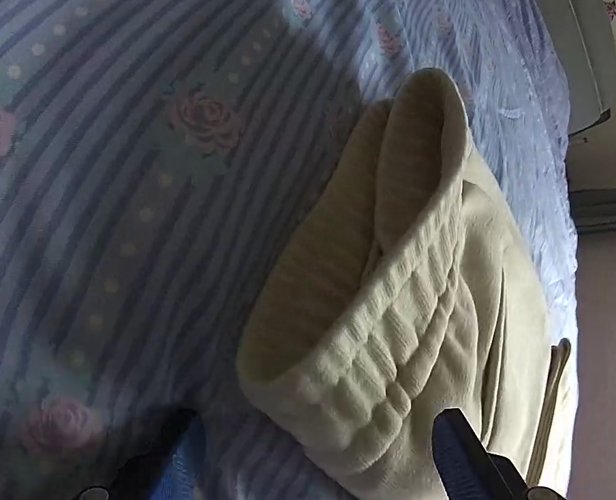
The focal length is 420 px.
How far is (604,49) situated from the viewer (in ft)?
4.345

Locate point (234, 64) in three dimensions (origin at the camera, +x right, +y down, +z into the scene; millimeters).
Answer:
(-21, -54, 113)

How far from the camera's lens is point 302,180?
0.425 feet

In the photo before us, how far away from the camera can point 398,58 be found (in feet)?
0.627

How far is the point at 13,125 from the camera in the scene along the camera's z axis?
0.218 ft

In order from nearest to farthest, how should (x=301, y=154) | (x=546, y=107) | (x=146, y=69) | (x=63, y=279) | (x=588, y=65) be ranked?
(x=63, y=279) < (x=146, y=69) < (x=301, y=154) < (x=546, y=107) < (x=588, y=65)

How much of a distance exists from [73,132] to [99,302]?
36 millimetres

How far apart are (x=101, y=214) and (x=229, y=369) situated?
4.9 cm

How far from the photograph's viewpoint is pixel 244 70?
0.115 m

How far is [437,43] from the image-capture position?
0.247 metres

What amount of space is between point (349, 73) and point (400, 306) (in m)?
0.101

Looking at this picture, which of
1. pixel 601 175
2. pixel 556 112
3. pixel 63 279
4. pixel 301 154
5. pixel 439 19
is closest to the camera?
pixel 63 279

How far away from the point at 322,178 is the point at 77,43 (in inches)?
3.44

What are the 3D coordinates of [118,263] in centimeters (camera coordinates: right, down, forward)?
(-3.9, 0.2, 8.1)

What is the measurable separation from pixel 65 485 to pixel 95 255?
0.155 feet

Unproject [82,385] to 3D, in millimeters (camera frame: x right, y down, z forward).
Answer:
(-45, 25, 70)

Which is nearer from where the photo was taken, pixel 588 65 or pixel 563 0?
pixel 563 0

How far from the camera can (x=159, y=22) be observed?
0.095 m

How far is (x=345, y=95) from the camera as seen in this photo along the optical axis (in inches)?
6.02

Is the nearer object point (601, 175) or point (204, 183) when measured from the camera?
point (204, 183)

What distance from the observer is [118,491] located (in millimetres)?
65

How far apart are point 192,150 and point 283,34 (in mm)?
61

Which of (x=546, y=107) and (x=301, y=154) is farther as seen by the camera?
(x=546, y=107)
